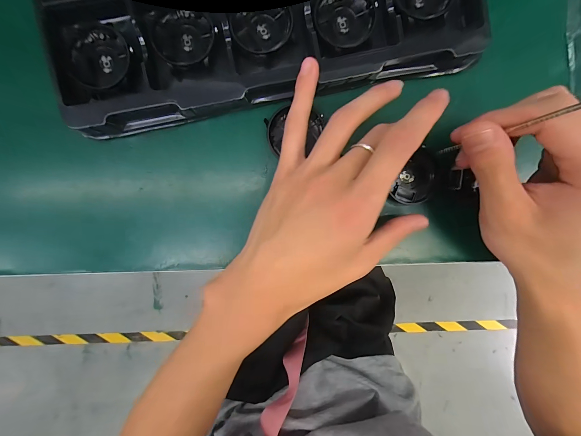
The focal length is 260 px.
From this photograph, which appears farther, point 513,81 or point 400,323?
point 400,323

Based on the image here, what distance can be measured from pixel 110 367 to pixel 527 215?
1.54 meters

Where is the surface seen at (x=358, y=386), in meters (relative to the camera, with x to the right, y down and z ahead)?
(0.096, 0.239, 0.362)

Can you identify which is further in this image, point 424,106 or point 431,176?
point 431,176

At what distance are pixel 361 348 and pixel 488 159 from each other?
31.3 centimetres

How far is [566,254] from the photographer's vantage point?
0.490 ft

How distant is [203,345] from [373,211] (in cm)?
15.8

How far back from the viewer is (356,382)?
1.197 feet

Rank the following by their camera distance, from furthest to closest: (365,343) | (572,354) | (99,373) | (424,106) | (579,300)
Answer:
(99,373)
(365,343)
(572,354)
(579,300)
(424,106)

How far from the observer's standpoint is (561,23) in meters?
0.20

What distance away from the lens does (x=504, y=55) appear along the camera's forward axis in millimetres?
202

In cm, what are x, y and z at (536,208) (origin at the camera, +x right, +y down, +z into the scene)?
(14.2, -0.5, 14.8)

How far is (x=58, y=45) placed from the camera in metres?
0.17

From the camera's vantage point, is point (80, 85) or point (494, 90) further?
point (494, 90)

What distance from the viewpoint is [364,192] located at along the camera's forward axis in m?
0.14

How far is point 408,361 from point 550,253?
1.12 m

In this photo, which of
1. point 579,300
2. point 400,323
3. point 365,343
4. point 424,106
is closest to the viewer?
point 424,106

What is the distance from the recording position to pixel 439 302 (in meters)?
1.02

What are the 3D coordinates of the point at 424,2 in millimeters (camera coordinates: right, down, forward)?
(101, -162, 192)

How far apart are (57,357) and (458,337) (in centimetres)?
161.3

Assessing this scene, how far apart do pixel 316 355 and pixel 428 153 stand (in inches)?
11.75

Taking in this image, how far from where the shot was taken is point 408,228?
0.18 m

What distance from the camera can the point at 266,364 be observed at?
36.1 cm
